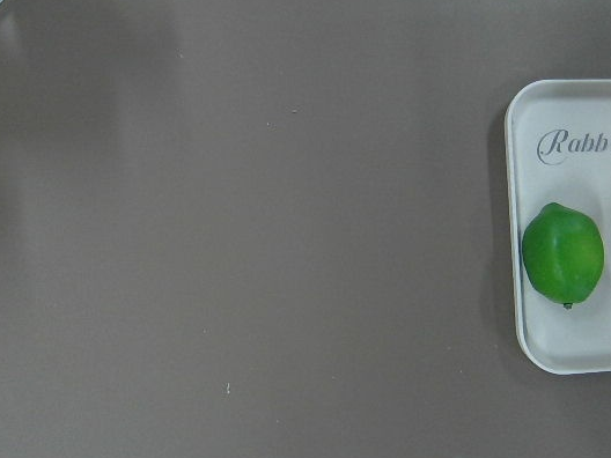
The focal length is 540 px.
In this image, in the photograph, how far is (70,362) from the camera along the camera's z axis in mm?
367

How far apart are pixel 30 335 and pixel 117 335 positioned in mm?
59

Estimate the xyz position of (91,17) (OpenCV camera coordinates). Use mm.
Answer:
(-152, -151, 383)

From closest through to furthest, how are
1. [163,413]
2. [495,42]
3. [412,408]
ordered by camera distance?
[163,413], [412,408], [495,42]

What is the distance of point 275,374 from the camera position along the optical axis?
1.264 feet

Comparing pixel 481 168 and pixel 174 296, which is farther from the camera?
pixel 481 168

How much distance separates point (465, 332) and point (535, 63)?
0.215 meters

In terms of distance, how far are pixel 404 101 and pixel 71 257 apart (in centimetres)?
26.8

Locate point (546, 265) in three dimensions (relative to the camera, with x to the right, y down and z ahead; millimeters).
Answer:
(165, 25, 374)

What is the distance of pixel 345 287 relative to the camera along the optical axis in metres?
0.396

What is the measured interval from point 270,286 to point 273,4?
0.208m

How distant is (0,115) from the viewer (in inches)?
14.60

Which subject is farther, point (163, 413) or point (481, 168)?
point (481, 168)

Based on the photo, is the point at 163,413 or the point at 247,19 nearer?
the point at 163,413

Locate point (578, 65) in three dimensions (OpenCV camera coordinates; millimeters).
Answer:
(212, -128, 431)

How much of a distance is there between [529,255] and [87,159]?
0.320m

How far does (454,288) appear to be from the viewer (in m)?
0.407

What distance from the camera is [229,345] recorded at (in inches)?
15.04

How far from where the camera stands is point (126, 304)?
0.374 m

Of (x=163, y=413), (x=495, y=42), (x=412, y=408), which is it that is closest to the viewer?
(x=163, y=413)

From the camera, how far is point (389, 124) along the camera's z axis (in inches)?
16.06

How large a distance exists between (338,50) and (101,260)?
9.10 inches

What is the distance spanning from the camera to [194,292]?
0.381 metres
